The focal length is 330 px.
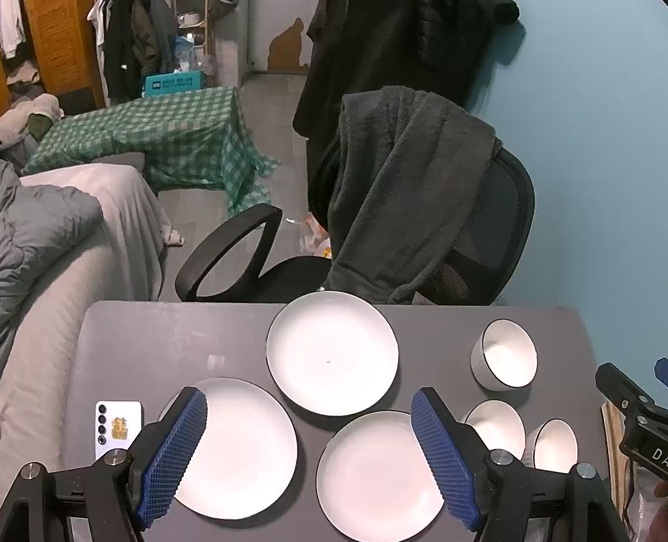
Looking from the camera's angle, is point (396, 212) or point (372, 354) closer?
point (372, 354)

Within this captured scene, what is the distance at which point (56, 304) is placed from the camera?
596 millimetres

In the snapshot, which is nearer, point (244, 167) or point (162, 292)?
point (162, 292)

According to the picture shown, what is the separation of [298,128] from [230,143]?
1.002 feet

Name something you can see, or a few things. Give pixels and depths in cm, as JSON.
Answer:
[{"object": "grey counter", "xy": [161, 339], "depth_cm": 38.9}, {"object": "green checked cloth", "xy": [172, 143], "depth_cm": 123.5}]

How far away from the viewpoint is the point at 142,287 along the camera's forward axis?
1013mm

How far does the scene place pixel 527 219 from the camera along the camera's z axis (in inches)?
18.95

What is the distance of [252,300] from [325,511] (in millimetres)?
471

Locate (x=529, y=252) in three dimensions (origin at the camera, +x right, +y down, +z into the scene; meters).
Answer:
(0.502, -0.059, 0.728)

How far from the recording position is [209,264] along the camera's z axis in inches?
21.36

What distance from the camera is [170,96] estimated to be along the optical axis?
1.36 metres

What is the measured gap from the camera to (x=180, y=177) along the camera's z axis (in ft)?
4.55

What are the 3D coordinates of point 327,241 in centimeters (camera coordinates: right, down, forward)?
(-2.1, -10.4, 114.0)

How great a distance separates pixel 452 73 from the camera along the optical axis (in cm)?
82.3

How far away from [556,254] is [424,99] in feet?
1.51

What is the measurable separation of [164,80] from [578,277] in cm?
198.2

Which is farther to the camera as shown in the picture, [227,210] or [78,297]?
[227,210]

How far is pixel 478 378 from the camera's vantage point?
1.405 ft
